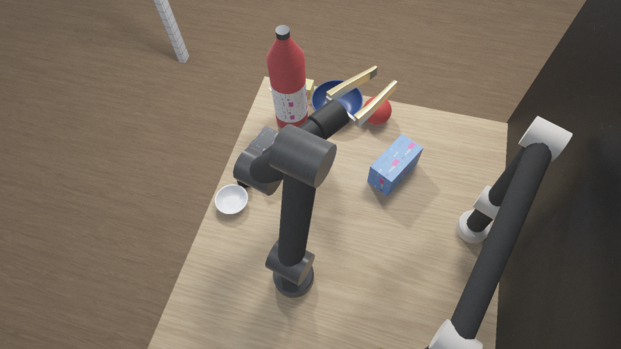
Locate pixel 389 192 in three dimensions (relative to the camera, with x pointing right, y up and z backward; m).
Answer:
(0.192, -0.043, -1.005)

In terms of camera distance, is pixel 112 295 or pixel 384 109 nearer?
pixel 384 109

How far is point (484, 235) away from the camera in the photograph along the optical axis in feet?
3.051

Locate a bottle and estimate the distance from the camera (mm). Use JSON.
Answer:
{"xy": [287, 79], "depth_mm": 945}

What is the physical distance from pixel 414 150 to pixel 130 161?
1.598 meters

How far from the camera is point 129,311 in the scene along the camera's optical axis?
1731mm

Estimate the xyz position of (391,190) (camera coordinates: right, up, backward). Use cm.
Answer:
(20.2, -4.0, -102.2)

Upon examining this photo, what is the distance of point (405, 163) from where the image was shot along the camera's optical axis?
981 mm

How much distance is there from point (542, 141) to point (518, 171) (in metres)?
0.061

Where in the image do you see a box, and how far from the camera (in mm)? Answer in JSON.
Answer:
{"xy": [394, 164], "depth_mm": 980}

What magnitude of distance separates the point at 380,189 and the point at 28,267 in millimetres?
1684

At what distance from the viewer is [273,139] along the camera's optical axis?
1.113 meters

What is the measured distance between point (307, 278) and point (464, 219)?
1.264 ft

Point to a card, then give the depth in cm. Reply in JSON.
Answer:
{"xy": [264, 139], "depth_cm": 111.4}

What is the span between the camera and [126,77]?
2371mm

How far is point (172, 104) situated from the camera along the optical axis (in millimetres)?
2263

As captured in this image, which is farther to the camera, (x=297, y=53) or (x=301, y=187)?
(x=297, y=53)

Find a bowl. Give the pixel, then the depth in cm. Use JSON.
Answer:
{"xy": [231, 199], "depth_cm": 102.6}

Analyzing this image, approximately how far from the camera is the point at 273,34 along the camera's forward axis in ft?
8.231

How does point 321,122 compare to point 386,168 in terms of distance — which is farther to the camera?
point 386,168

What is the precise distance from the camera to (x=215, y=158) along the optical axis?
208.8cm
